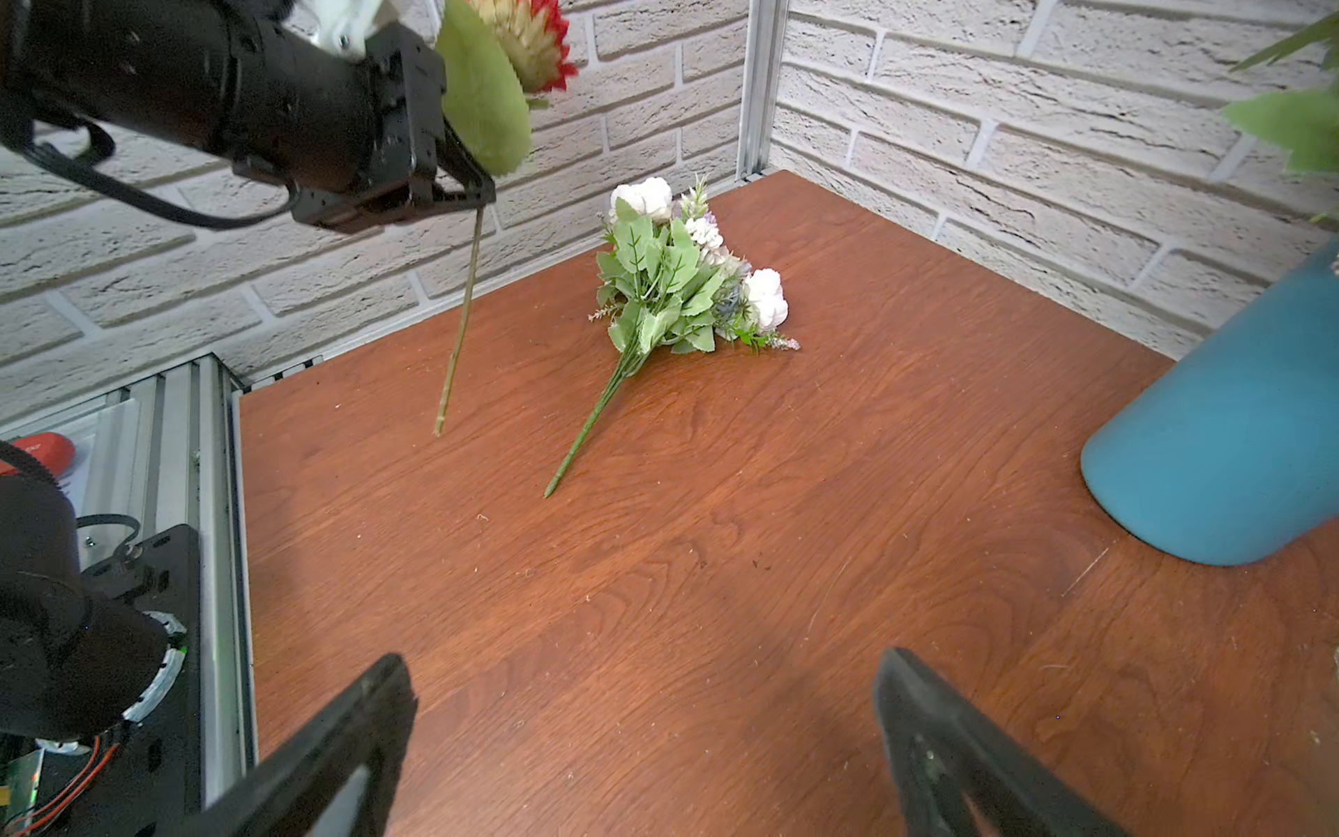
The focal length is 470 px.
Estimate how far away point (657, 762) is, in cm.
24.8
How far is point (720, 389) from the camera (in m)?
0.413
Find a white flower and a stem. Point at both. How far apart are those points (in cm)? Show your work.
White flower: pixel (648, 196), depth ≈ 41.0 cm
Stem: pixel (467, 298), depth ≈ 37.5 cm
Difference in the image plane ≈ 17.1 cm
Depth difference = 41.0 − 37.5 = 3.5 cm
Total distance = √(difference in the image plane² + depth difference²) = √(17.1² + 3.5²) = 17.5 cm
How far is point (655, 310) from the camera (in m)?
0.409
